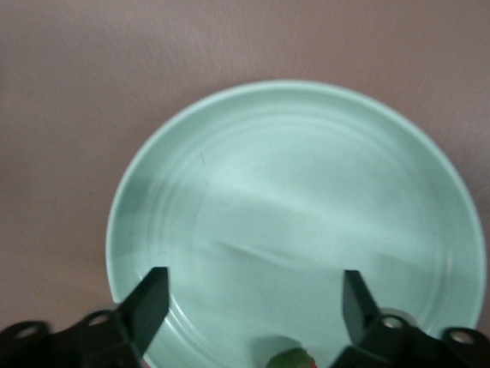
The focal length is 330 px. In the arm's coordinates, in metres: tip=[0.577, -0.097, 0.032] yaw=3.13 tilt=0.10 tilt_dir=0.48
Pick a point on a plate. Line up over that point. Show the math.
Plate: at (292, 179)
Where the gripper would land: (264, 261)
Gap right in the image ≈ 0.017 m
Gap up in the image ≈ 0.050 m
Image right, in the arm's axes = (cos(yaw), sin(yaw)) = (cos(3.13), sin(3.13)) = (-1.000, 0.012)
Image up, in the arm's axes = (-sin(yaw), cos(yaw)) = (-0.012, -1.000)
Move = gap right * image right + gap up * image up = 0.017 * (-1.000, 0.012) + 0.050 * (-0.012, -1.000) = (-0.018, -0.050) m
Goal = tip + move = (0.577, -0.097) + (-0.018, -0.050) = (0.559, -0.147) m
Distance to move = sqrt((-0.018)^2 + (-0.050)^2) = 0.053 m
Lined up before the move (within 0.02 m)? 0.053 >= 0.02, so no
